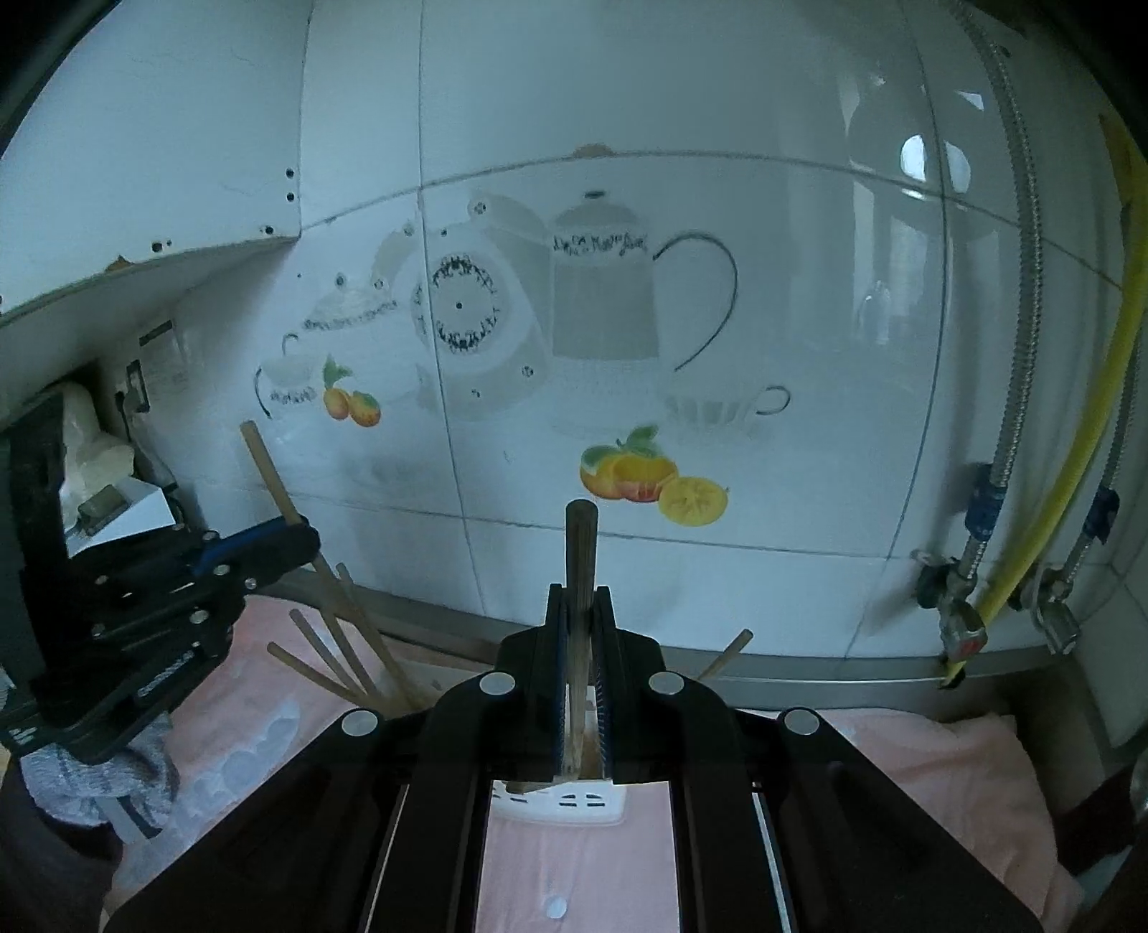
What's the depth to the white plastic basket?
Around 11 inches.

